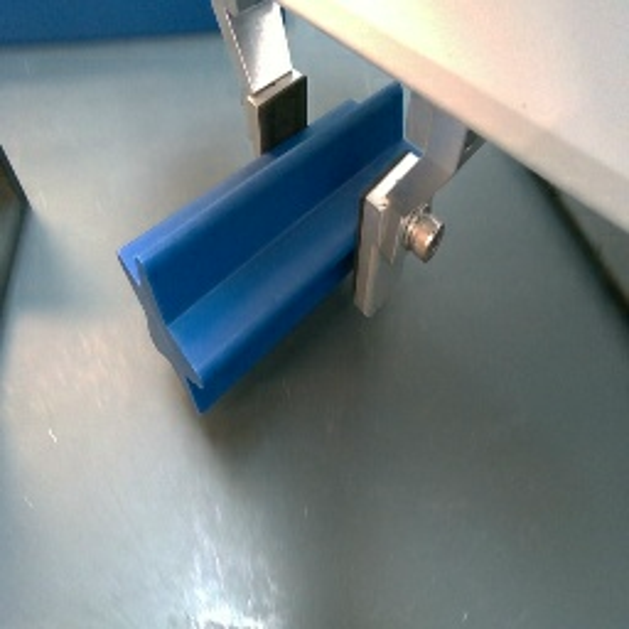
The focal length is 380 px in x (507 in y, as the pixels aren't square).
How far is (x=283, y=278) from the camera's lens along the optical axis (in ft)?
0.364

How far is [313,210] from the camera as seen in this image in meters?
0.127

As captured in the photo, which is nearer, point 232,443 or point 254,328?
point 254,328

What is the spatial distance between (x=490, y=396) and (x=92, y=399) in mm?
144

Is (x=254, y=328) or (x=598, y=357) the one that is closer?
(x=254, y=328)

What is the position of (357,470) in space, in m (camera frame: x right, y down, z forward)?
(0.017, 0.039, 0.127)

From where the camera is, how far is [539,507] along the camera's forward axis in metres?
0.124

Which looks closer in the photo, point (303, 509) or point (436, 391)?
point (303, 509)

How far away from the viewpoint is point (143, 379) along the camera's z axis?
0.452ft

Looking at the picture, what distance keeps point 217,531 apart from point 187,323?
50mm

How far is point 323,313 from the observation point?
0.156 m

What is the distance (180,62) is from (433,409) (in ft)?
0.713

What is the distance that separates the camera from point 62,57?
236 mm

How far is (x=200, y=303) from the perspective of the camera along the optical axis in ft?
0.350

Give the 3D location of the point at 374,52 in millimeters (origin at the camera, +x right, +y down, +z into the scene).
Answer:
(12, -35, 67)

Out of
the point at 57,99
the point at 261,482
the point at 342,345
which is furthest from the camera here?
the point at 57,99

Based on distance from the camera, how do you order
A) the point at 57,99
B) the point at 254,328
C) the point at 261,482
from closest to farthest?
the point at 254,328, the point at 261,482, the point at 57,99

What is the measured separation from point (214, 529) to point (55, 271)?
108 millimetres

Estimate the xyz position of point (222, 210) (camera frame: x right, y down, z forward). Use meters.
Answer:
(-0.023, -0.021, 0.105)

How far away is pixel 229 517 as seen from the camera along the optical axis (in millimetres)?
118

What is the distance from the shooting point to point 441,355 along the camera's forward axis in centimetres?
14.9

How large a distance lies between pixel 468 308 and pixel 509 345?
0.063 feet

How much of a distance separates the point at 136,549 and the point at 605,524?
14.7 cm
